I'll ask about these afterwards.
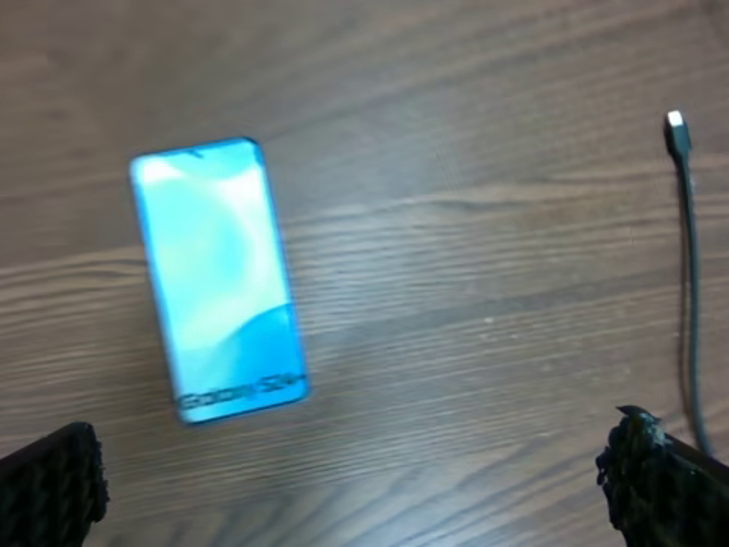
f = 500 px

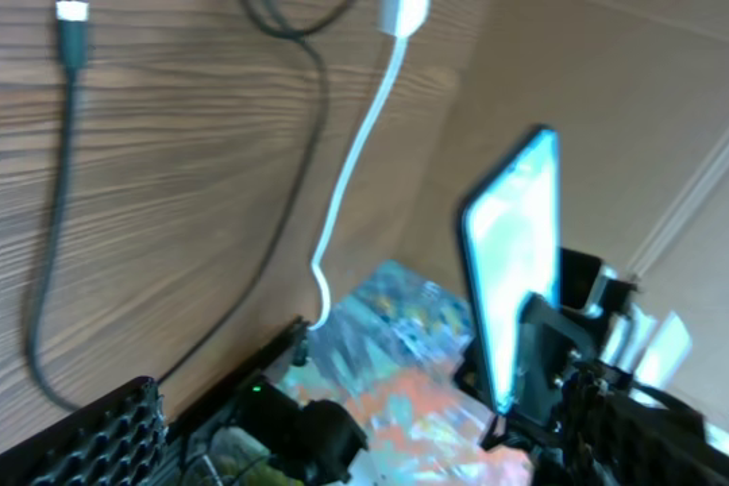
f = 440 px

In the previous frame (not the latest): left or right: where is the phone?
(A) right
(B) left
(B) left
